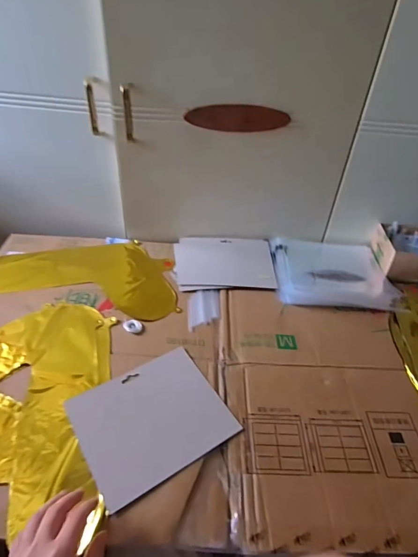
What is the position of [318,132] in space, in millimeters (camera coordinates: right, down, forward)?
(219, -291, 731)

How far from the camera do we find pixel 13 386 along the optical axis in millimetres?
546

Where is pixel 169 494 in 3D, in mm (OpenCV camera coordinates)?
(-48, 266, 451)

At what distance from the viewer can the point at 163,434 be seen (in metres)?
0.507

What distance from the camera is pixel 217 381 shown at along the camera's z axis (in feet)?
1.879

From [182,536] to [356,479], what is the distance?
0.235 m

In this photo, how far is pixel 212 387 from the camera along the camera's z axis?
559 millimetres

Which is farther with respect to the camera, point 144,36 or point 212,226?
point 212,226

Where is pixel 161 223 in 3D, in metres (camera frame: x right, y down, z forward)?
(-0.107, -0.124, 0.828)

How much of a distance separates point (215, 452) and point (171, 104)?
60.0cm

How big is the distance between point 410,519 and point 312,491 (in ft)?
0.400

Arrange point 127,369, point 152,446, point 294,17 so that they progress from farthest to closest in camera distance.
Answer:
point 294,17 → point 127,369 → point 152,446

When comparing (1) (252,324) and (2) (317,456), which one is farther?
(1) (252,324)

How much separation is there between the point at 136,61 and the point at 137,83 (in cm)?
3.4

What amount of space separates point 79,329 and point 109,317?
54 mm

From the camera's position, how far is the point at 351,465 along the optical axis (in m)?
0.494

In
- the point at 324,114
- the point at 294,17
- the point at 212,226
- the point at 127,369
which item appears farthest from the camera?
the point at 212,226

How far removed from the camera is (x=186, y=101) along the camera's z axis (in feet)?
2.274

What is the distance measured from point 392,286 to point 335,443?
395mm

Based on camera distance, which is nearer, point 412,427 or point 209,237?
point 412,427

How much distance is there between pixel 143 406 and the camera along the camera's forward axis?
0.532m

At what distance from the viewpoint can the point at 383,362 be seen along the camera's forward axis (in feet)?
2.043

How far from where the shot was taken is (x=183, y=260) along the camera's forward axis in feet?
2.615
